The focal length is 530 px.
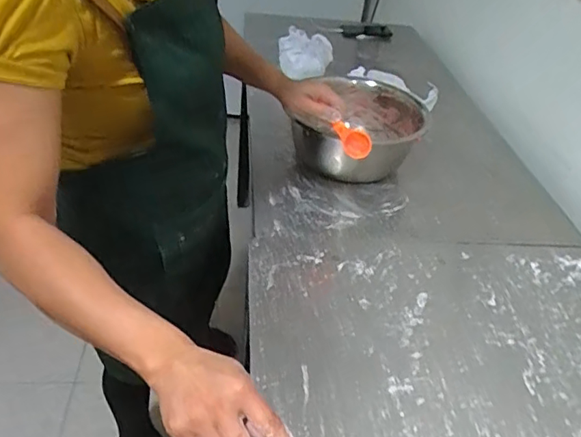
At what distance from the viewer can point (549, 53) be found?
1.478 metres

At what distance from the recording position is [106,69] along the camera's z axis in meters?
0.563

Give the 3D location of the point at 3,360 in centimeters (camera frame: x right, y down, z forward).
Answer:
(-81.6, 40.3, 149.5)

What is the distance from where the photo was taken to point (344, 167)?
1.002 m

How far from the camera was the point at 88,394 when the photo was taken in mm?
1419

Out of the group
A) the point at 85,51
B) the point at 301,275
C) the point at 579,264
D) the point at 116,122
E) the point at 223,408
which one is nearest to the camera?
the point at 223,408

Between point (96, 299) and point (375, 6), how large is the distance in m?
1.912

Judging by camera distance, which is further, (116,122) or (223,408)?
(116,122)

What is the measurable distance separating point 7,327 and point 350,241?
3.844 feet

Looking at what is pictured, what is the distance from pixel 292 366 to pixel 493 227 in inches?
19.24

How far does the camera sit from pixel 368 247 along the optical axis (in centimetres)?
85.2

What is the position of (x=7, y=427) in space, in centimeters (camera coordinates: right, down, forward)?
(-75.5, 55.7, 140.0)

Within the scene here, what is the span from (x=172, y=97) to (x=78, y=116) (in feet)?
0.370

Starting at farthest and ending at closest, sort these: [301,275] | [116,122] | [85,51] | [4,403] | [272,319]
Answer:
[4,403] > [301,275] > [272,319] > [116,122] > [85,51]

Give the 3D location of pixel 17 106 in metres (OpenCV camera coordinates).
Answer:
(-0.259, -0.106, 0.499)

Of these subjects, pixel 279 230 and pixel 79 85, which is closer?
pixel 79 85

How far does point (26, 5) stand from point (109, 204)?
0.920 feet

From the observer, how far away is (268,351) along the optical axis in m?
0.667

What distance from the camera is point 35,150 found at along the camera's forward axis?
19.84 inches

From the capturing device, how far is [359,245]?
85.4cm

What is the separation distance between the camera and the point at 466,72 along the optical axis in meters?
1.618

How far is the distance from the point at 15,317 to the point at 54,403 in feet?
0.931
